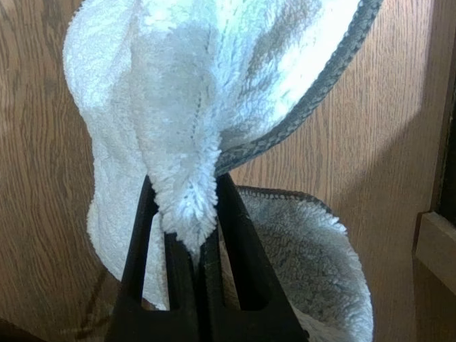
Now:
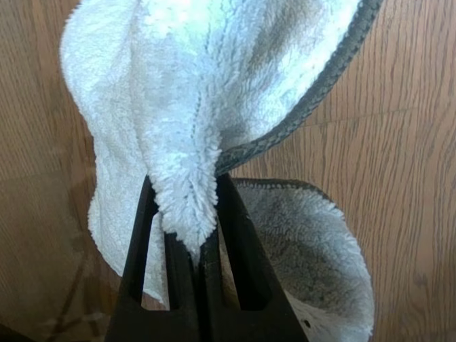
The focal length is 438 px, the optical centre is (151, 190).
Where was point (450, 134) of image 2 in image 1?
[262, 169]
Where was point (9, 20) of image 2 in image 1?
out of view
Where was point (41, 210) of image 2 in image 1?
out of view
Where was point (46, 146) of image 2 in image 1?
out of view
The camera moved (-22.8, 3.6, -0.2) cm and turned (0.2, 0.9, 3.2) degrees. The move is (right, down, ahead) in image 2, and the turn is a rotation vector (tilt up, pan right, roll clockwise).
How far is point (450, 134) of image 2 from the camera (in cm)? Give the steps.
Same point in image 1: (262, 169)
Lens distortion: too large to triangulate
Depth ≈ 49.6 cm
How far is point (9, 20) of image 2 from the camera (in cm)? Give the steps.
Same point in image 1: out of view, so can't triangulate
Depth ≈ 41.5 cm
